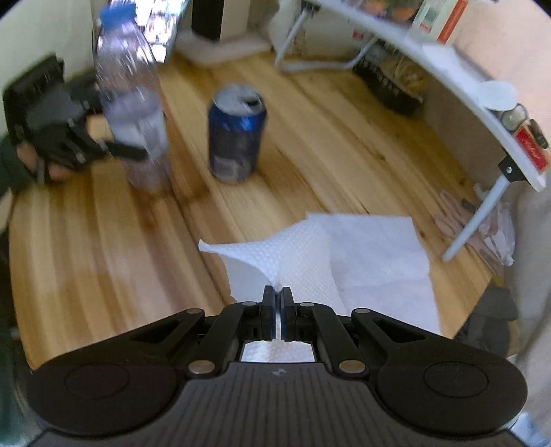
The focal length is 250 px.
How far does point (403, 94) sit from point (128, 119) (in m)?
0.54

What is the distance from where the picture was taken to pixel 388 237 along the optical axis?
350 millimetres

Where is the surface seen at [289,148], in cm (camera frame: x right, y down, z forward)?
(2.1, -13.6, 39.4)

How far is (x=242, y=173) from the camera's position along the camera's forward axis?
12.57 inches

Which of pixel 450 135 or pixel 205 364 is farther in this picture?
pixel 450 135

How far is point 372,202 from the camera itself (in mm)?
377

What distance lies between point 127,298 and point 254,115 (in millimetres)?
250

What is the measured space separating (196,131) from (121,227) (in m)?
0.19

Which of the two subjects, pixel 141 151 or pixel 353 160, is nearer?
pixel 141 151

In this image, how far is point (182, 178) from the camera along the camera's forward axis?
33.1cm

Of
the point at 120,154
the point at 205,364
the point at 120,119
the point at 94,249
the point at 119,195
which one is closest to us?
the point at 205,364

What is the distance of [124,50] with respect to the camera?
5.93 inches

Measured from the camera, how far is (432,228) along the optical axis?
379 millimetres

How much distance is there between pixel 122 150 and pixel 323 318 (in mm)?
261

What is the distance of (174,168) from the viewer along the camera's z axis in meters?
0.34

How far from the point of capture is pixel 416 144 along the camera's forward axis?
1.588 feet

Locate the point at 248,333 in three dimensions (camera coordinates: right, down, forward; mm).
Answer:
(-10, 37, 90)

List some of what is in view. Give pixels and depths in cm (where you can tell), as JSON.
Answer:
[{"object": "blue opened drink can", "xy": [236, 134], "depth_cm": 26.1}, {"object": "wooden table", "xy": [103, 241], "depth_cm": 27.2}, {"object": "white paper towel", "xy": [300, 251]}]
